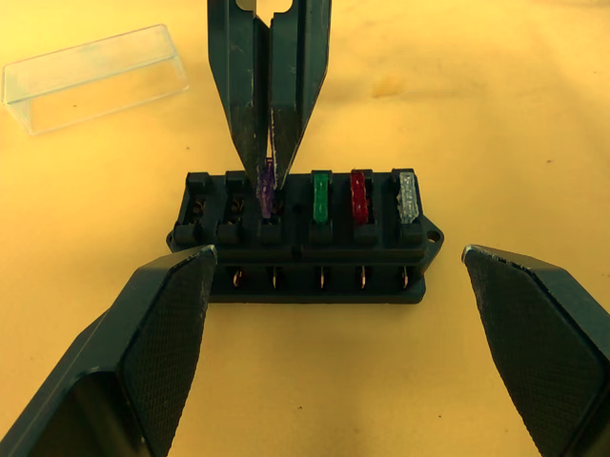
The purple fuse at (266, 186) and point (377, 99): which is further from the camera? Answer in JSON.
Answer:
{"value": "point (377, 99)"}
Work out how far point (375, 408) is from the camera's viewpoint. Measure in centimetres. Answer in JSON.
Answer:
{"value_cm": 11.9}
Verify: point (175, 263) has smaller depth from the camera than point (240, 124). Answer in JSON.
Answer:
{"value": true}
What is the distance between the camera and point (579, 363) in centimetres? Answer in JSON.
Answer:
{"value_cm": 6.1}
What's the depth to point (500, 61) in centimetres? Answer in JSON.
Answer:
{"value_cm": 20.8}
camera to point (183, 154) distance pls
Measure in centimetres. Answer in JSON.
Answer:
{"value_cm": 18.4}
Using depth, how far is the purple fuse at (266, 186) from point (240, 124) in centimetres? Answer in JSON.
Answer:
{"value_cm": 2.2}
